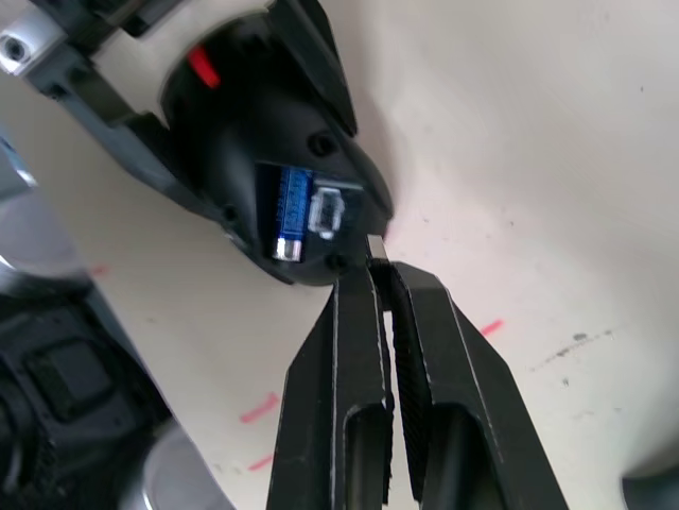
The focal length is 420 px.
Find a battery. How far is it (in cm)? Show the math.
Pixel: (295, 180)
Endpoints: (287, 260), (297, 168)
Span in pixels = √((297 - 287)² + (260 - 168)²) = 93 px
Actual span ≈ 3.5 cm
Depth = focal length · actual span / span in pixels = 420 · 3.5 / 93 = 15.8 cm
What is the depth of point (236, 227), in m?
0.159
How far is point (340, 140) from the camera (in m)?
0.148
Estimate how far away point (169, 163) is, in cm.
14.6
